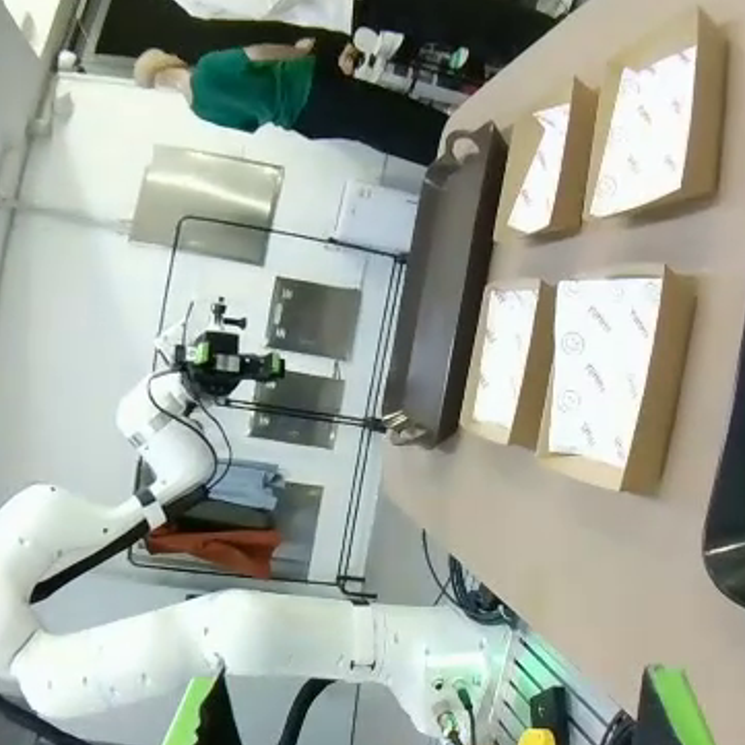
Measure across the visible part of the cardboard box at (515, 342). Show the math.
True span: about 14.7 cm
Endpoints: (497, 442), (527, 282)
Span in the image = sqrt((527 - 497)^2 + (442 - 282)^2) = 163 px
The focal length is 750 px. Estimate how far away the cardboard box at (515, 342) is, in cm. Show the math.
Depth = focal length * true span / span in the image = 750 * 14.7 / 163 = 67.6 cm
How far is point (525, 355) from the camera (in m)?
0.623
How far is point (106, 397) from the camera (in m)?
4.078
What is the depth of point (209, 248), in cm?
410.4
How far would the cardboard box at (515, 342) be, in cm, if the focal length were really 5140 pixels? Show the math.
Depth = focal length * true span / span in the image = 5140 * 14.7 / 163 = 463.5 cm
